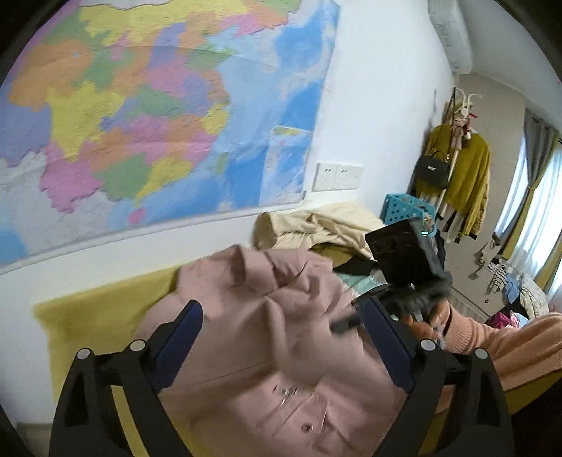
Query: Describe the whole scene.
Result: A pink garment is spread out on a yellowish surface beside a white wall with a large colourful map on it. A person's arm reaches in from the right near a black device, and dark gripper fingers show at the bottom. In the background, clothes and a bag hang on a stand near a curtained window.
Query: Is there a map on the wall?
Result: Yes, a colourful map is on the wall.
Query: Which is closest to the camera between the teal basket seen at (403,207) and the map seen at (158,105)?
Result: The map.
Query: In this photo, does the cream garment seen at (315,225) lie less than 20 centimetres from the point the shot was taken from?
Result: Nope.
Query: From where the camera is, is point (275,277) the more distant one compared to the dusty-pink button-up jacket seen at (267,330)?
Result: Yep.
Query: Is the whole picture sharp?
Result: No, parts of it are blurred.
